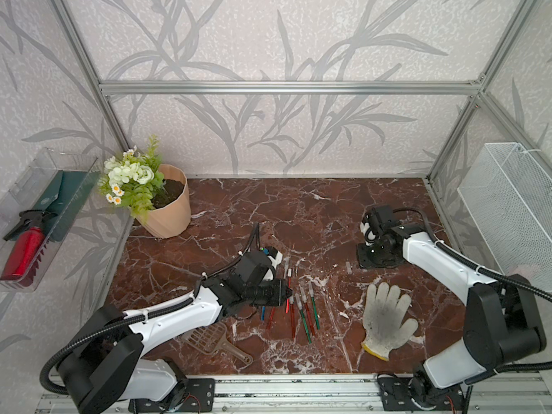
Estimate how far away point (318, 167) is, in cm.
124.3
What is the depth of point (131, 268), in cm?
98.2
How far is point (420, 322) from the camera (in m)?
0.869
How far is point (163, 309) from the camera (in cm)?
49.6
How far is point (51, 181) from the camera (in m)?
0.772
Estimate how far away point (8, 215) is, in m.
0.663
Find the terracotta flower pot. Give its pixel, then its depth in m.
(170, 216), 0.918 m
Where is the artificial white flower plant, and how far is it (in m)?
(133, 179), 0.804 m
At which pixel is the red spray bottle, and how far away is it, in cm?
(27, 235), 61.9 cm
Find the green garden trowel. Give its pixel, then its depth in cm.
(61, 199), 72.9 cm
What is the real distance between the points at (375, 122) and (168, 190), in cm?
75.5
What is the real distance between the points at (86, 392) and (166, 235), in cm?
63.9
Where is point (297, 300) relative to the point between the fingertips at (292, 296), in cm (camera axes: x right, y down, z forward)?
1.9, 3.5, 7.9
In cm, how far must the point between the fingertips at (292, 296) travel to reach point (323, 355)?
17.4
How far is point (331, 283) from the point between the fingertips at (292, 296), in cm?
17.5
